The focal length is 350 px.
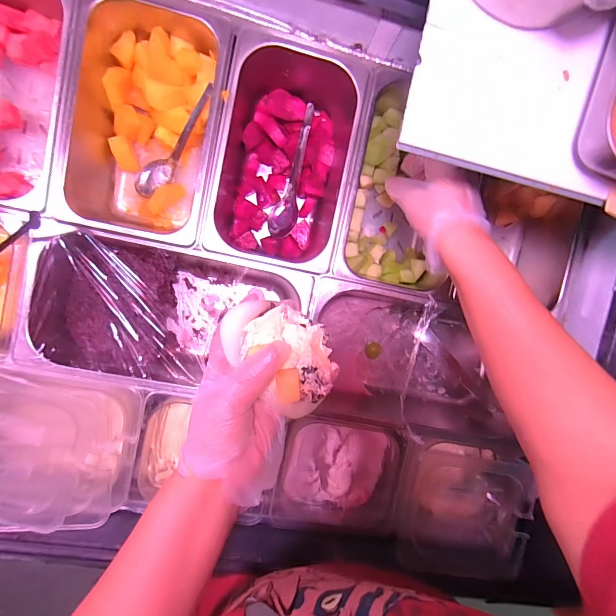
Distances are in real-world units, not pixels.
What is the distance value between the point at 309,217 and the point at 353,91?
0.548ft

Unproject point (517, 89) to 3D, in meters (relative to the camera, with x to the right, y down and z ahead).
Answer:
(0.167, -0.174, 0.276)

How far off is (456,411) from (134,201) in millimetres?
567

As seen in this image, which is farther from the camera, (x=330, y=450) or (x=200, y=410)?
(x=330, y=450)

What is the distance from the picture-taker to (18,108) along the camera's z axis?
446mm

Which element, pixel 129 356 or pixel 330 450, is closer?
pixel 129 356

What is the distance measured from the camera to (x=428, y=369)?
1.823 ft

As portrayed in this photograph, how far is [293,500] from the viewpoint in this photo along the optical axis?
1.586 ft

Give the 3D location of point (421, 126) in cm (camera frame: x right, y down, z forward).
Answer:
(8.8, -14.1, 26.9)

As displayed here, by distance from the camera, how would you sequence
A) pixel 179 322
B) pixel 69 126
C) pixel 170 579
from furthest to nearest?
pixel 179 322 > pixel 69 126 > pixel 170 579

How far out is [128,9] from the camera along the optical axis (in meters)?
0.397

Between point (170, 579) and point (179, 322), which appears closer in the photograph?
point (170, 579)

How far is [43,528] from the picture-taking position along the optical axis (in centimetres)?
38.1

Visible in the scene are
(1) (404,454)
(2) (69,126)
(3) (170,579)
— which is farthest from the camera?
(1) (404,454)

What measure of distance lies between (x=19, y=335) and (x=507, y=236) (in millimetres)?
669

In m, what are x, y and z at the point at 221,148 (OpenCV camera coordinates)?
(-0.099, -0.184, 0.399)

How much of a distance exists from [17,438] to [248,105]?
1.591 ft

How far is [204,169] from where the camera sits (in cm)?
40.0

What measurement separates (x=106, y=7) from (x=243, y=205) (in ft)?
0.818

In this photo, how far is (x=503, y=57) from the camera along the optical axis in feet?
0.882

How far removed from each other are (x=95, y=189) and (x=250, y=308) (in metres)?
0.297

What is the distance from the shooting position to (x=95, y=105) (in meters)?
0.419

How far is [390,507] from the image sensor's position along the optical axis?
46.9 centimetres
